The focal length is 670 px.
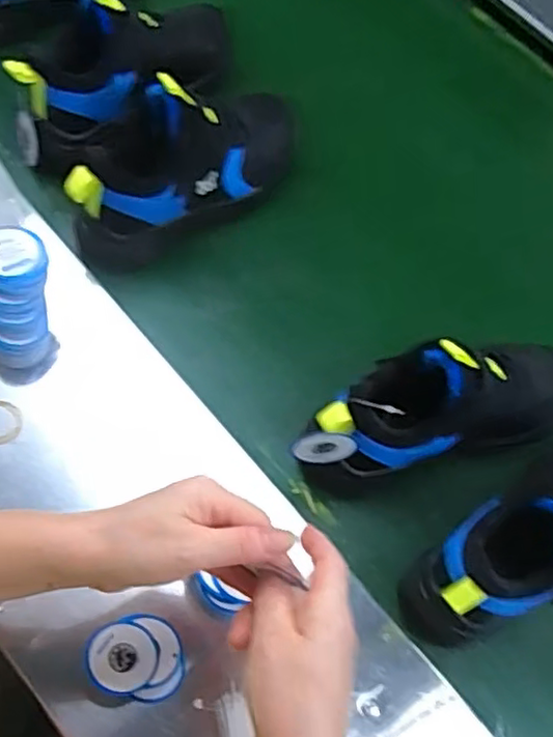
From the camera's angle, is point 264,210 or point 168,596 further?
point 264,210

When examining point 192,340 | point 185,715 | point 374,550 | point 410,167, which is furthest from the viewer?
point 410,167

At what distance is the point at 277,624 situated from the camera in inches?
13.11

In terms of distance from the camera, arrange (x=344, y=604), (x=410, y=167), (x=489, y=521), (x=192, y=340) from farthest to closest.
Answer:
(x=410, y=167) → (x=192, y=340) → (x=489, y=521) → (x=344, y=604)

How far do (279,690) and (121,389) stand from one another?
1.668 ft

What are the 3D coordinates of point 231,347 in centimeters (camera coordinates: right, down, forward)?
(-4.6, -1.1, 63.5)

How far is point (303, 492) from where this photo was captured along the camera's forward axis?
55.8 cm

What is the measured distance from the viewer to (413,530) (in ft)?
1.84

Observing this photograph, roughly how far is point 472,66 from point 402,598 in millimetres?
604

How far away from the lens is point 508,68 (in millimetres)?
860

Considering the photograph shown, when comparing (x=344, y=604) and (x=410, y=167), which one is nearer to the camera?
(x=344, y=604)

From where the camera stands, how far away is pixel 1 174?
1.804ft

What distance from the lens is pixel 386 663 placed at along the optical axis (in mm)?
467

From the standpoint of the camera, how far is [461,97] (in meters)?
0.84

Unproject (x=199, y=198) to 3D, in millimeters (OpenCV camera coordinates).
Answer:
(-77, -144, 656)

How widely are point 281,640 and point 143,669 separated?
147mm

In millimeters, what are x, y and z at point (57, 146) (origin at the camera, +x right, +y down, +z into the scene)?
(-213, -199, 669)

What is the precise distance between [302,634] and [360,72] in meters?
0.66

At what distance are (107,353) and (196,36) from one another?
1.021 feet

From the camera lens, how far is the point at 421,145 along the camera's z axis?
811 millimetres

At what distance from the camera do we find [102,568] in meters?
0.34

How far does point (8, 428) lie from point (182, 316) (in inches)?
7.53
